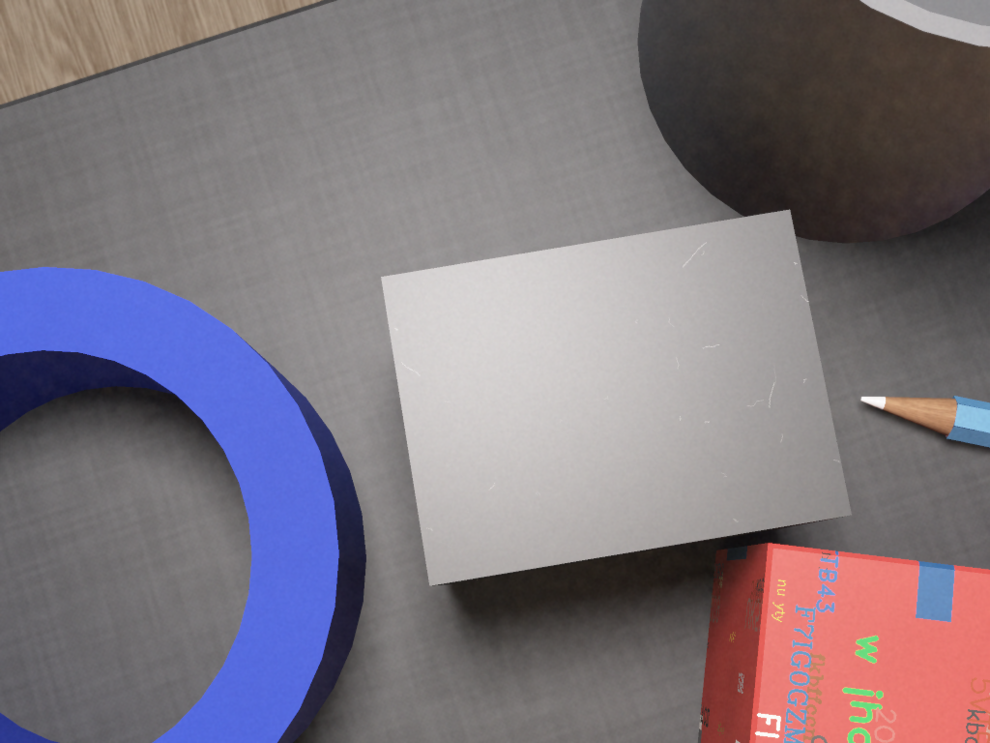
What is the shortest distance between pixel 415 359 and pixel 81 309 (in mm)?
65

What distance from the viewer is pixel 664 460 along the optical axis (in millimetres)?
235

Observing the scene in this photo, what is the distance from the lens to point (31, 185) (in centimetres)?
31.1

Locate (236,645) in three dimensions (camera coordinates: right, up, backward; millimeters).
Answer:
(-45, -48, -248)

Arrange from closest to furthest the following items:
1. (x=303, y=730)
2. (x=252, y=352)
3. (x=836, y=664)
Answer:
(x=836, y=664) < (x=252, y=352) < (x=303, y=730)

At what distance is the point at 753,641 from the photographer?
239mm

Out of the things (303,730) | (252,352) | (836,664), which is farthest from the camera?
(303,730)

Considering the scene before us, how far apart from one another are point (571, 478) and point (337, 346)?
0.284ft

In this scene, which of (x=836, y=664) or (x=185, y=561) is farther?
(x=185, y=561)

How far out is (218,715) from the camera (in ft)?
0.809

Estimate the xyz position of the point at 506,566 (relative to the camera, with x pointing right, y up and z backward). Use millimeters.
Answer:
(2, -32, -233)

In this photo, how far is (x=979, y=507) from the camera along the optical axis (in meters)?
0.298

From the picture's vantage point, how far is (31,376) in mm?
278

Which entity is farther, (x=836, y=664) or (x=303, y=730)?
(x=303, y=730)

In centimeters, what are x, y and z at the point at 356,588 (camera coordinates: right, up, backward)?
(-2.8, -4.3, -28.2)

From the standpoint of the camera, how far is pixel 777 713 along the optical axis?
0.760 feet

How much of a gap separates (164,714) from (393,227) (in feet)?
0.373

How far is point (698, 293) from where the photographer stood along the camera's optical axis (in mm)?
240

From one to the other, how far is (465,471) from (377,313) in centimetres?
7.8

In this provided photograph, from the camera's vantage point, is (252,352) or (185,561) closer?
(252,352)

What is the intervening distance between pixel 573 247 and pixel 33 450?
133 mm

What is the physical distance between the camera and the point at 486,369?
23.8 centimetres

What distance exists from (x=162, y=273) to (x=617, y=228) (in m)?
0.099
